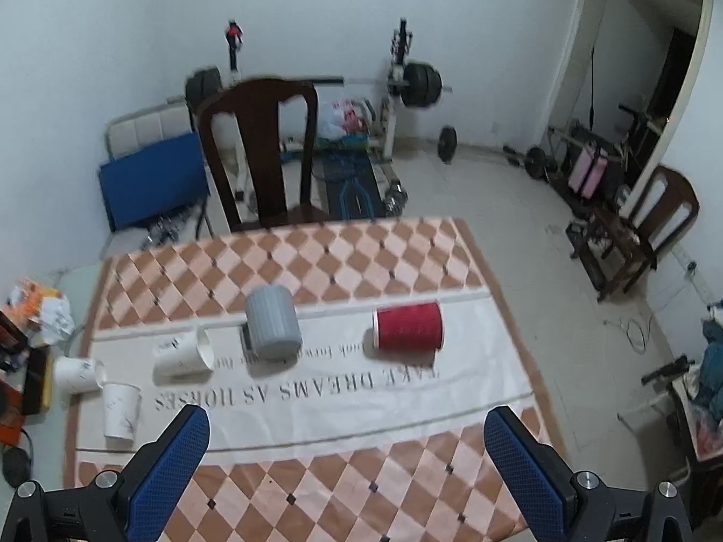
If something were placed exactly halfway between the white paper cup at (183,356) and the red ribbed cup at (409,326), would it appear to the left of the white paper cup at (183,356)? no
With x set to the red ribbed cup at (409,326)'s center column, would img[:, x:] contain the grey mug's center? no
